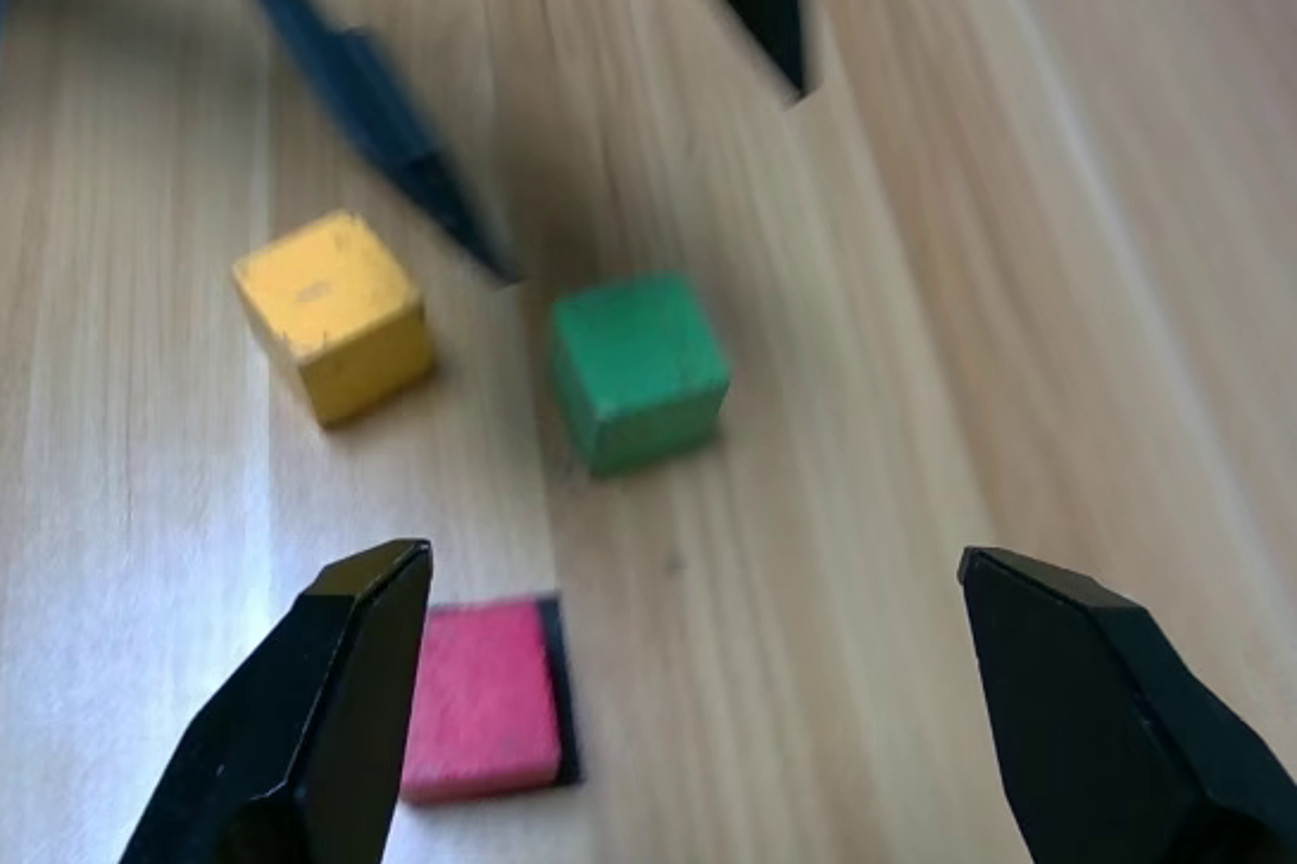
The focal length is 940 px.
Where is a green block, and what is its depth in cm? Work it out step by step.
Location: (638, 365)
Opposite edges: (613, 285), (666, 455)
Size in pixels = √((666 − 613)² + (455 − 285)²) = 178 px
Real size ≈ 5.4 cm
Depth = focal length × real size ÷ size in pixels = 940 × 5.4 ÷ 178 = 28.5 cm
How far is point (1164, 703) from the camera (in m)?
0.088
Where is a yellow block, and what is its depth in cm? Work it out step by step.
Location: (331, 303)
Opposite edges: (291, 233), (385, 396)
Size in pixels = √((385 − 291)² + (396 − 233)²) = 188 px
Real size ≈ 5.5 cm
Depth = focal length × real size ÷ size in pixels = 940 × 5.5 ÷ 188 = 27.5 cm
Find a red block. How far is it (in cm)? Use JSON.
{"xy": [484, 739], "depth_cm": 22.0}
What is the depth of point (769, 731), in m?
0.268
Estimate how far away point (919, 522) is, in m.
0.300
